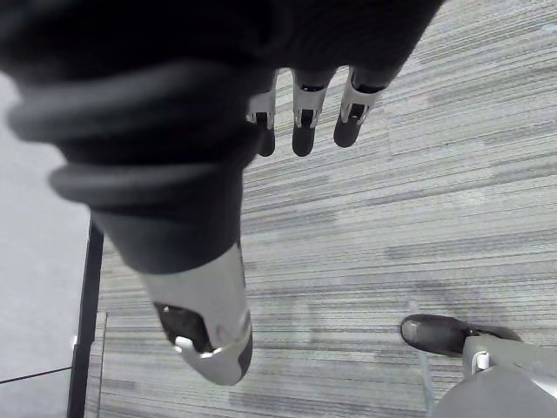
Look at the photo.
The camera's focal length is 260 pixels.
Depth difference? the spot at pixel (110, 269) vs. the spot at pixel (361, 170). ~0.360 metres.
Check whether the distance from the camera to the spot at pixel (106, 326) exceeds 0.4 metres. Write 1 for yes and 0 for no. 1
How far is the spot at pixel (103, 260) from where the picture was taken? ~1.002 metres.
Is the spot at pixel (486, 30) set back farther from the camera than the spot at pixel (161, 226)? Write 1 for yes and 0 for no. 1
Along the viewing direction, how far away is the spot at pixel (448, 190)? ~0.561 metres.
What distance is there between the spot at pixel (448, 190) and the spot at pixel (486, 30)? ~0.402 metres.
How far is the spot at pixel (110, 269) from the spot at pixel (361, 170)? ~0.960 metres.
